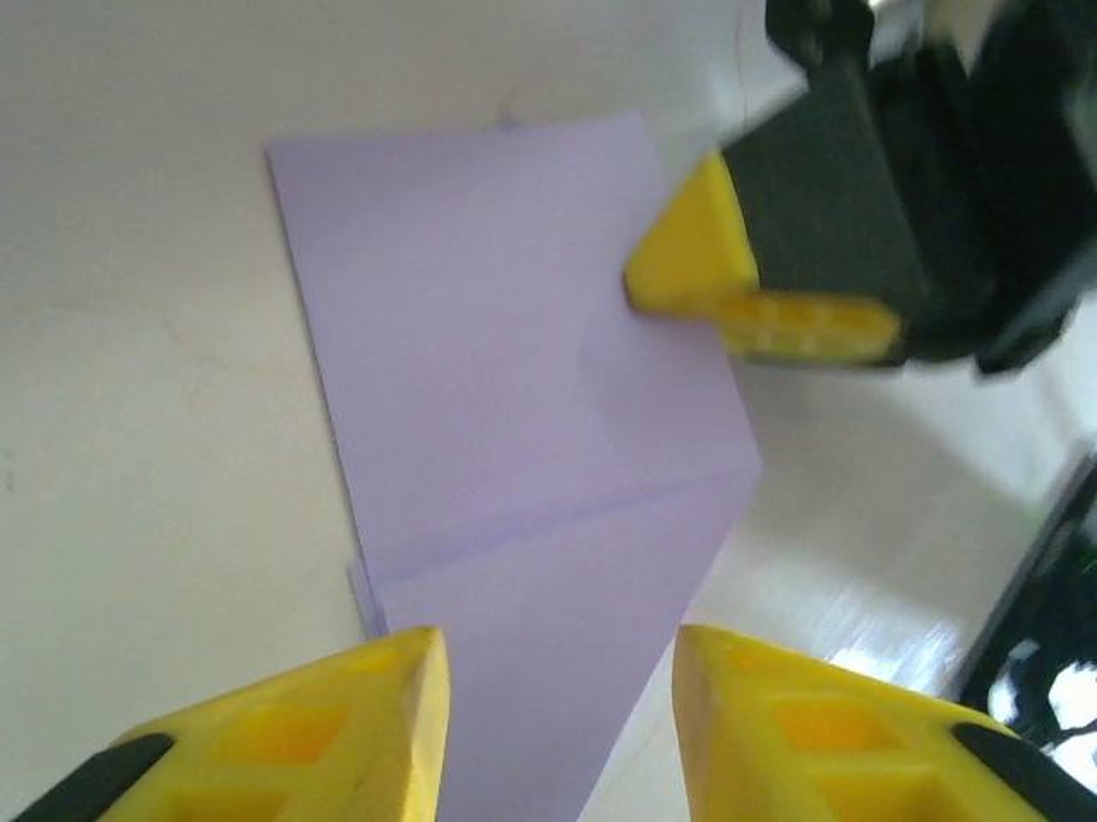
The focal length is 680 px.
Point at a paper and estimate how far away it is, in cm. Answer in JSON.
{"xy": [499, 379], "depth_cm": 17.9}
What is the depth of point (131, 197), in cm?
14.0
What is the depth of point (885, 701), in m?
0.069
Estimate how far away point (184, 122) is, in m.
0.147
